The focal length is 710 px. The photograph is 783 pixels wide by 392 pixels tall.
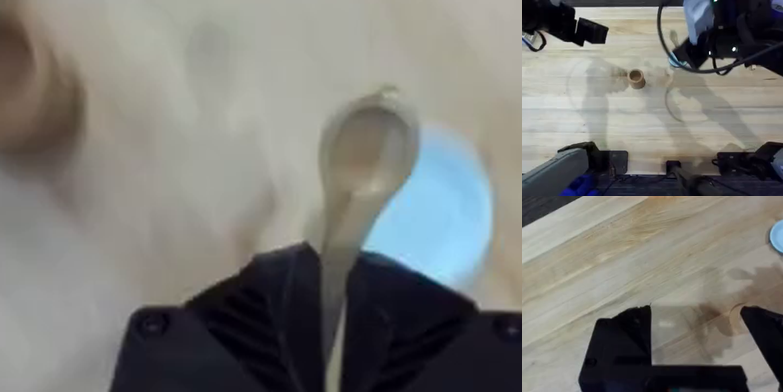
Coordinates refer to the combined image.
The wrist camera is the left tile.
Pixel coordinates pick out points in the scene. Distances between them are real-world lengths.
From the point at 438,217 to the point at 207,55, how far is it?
0.14 meters

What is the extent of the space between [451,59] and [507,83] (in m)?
0.03

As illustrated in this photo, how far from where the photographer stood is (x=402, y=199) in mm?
357

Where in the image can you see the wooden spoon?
(357, 172)

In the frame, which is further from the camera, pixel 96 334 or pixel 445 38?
pixel 445 38

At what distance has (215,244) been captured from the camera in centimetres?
35.1

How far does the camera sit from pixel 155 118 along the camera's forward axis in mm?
356

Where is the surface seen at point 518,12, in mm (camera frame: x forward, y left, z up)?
(381, -141, 100)

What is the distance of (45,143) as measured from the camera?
1.098ft

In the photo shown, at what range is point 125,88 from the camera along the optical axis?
357 mm

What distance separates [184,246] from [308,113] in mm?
91

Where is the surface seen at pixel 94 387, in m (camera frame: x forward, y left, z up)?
(0.337, 0.077, -0.089)

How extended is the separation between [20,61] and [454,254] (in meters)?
0.22

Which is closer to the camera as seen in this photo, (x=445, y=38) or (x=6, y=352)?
(x=6, y=352)

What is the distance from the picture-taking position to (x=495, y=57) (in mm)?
377

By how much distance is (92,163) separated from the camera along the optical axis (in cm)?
35.1

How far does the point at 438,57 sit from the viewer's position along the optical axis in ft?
1.23

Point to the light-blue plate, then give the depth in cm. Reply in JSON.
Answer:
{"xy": [460, 199], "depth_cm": 35.8}

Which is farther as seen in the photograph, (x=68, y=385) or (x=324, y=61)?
(x=324, y=61)
